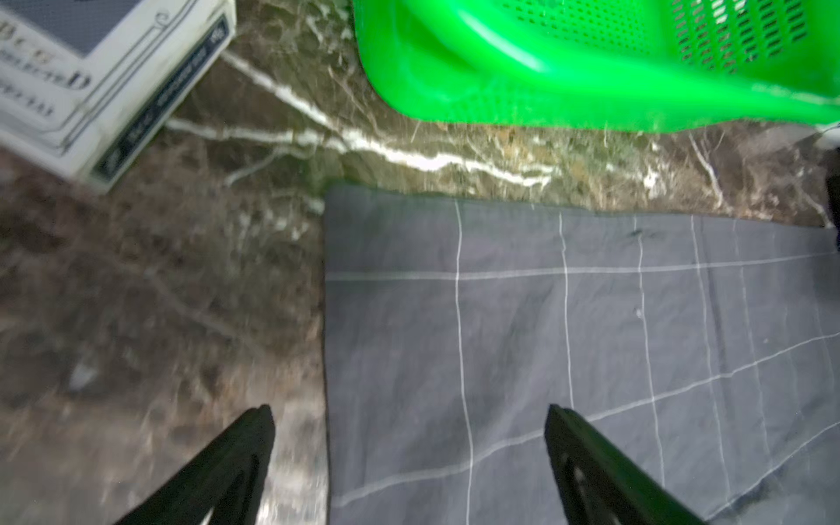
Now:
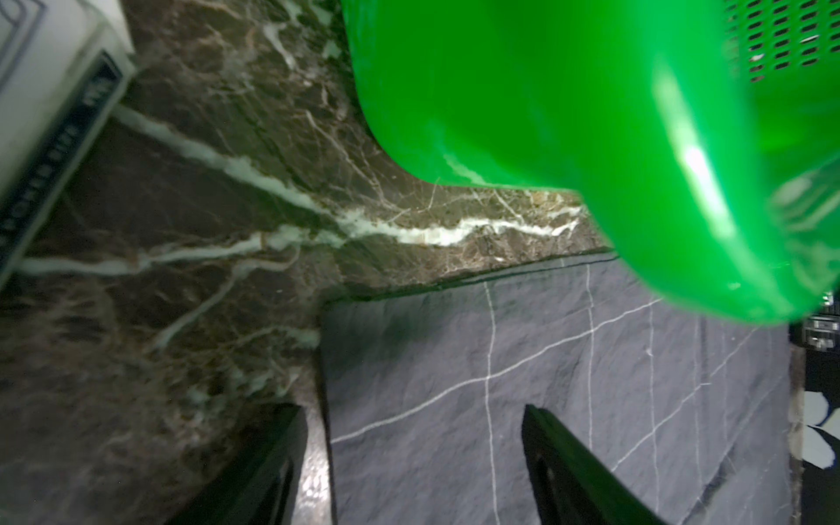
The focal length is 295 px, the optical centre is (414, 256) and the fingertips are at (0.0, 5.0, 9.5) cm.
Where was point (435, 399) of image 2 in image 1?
[409, 277]
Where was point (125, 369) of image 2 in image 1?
[207, 192]
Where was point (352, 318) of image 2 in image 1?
[346, 195]
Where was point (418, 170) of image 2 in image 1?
[400, 105]
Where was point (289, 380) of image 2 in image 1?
[301, 231]
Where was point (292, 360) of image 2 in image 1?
[304, 218]
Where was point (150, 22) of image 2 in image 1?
[245, 12]
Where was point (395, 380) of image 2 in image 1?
[375, 247]
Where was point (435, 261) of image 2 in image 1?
[415, 179]
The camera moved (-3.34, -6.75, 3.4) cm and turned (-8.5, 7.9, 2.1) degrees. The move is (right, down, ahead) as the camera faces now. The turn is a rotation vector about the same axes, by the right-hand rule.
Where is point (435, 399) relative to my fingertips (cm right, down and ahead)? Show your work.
Same point in image 1: (409, 277)
Lens distortion: small
Corrected for the turn = (409, 277) rotated by (8.5, -7.9, -2.1) degrees = (368, 234)
Shift in y = 234 - 399 = -165 px
Pixels from centre = 234 - 256 = -22 px
Depth = (focal length * move down - pixels from centre * move ahead) / shift = (295 * (-6.75) - (-22) * 3.4) / (-165) = (-1991.25 - (-74.8)) / (-165) = -1916.45 / (-165) = 11.6 cm
Right of the camera ~ 0.8 cm
Down from the camera ~ 5.3 cm
Offset = (right, down, depth) - fingertips = (0.8, 5.3, 11.6) - (0.0, 5.0, 9.5) = (0.8, 0.3, 2.1) cm
Between the fingers? no
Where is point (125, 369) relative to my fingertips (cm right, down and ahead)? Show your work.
Same point in image 1: (207, 192)
Lens distortion: small
Corrected for the turn = (207, 192) rotated by (8.5, -7.9, -2.1) degrees = (123, 143)
Shift in y = 143 - 369 = -226 px
Pixels from centre = 143 - 256 = -113 px
Depth = (focal length * move down - pixels from centre * move ahead) / shift = (295 * (-6.75) - (-113) * 3.4) / (-226) = (-1991.25 - (-384.2)) / (-226) = -1607.05 / (-226) = 7.1 cm
Right of the camera = (x - centre x) * depth / focal length = (125 - 414) * 7.1 / 295 = -7.0 cm
Down from the camera = (y - centre y) * depth / focal length = (369 - 256) * 7.1 / 295 = 2.7 cm
Offset = (right, down, depth) - fingertips = (-7.0, 2.7, 7.1) - (0.0, 5.0, 9.5) = (-7.0, -2.3, -2.4) cm
Between the fingers? no
